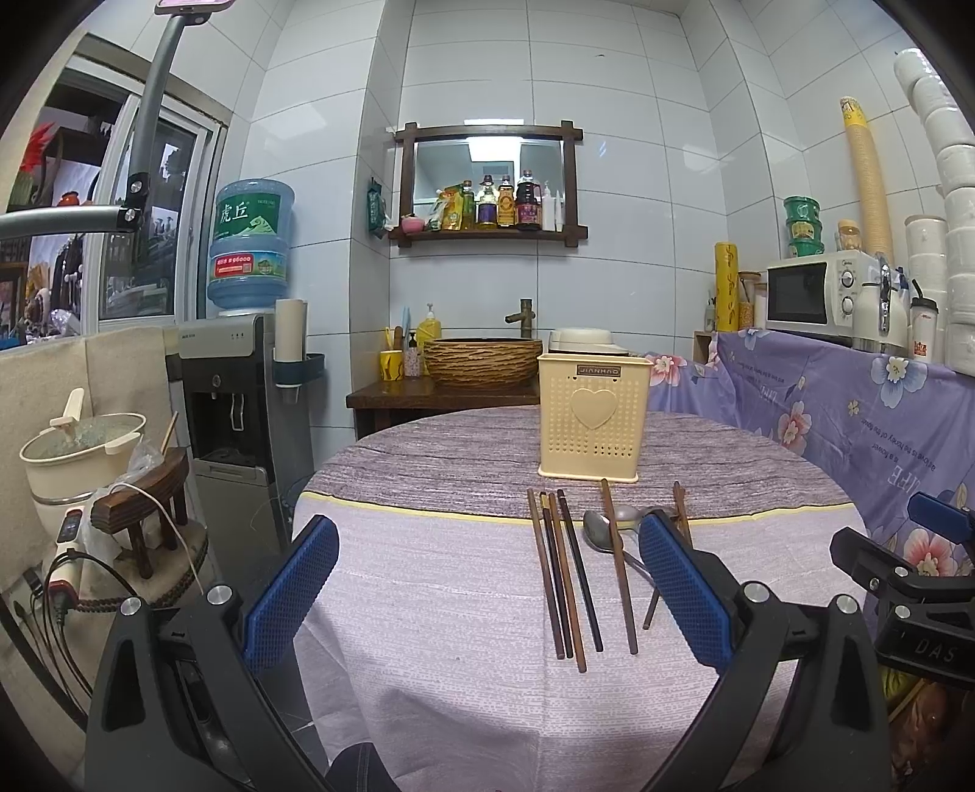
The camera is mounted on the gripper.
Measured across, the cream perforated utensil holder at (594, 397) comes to 13.0cm.
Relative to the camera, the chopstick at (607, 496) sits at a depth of 38.8cm.
